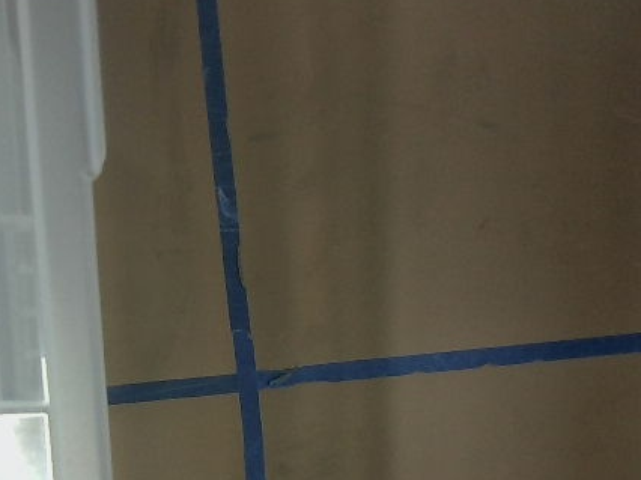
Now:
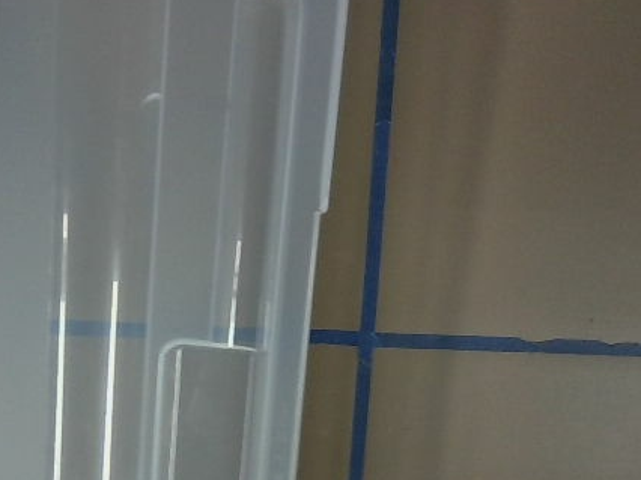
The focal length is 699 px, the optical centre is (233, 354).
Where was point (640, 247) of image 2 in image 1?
out of view
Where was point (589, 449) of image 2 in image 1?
out of view
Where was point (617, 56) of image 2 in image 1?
out of view
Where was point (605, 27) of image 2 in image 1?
out of view
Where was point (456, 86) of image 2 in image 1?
out of view
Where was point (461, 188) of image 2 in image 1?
out of view
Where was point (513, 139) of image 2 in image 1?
out of view
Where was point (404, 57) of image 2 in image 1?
out of view
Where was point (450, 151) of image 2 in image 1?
out of view
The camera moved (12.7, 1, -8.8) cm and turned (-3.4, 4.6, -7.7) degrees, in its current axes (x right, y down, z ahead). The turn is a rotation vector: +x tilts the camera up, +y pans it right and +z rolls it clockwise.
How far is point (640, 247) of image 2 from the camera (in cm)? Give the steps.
Match in image 1: out of view, so can't triangulate
Depth ≈ 45.4 cm
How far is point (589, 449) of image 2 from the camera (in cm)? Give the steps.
Match in image 1: out of view, so can't triangulate
Depth ≈ 48.0 cm
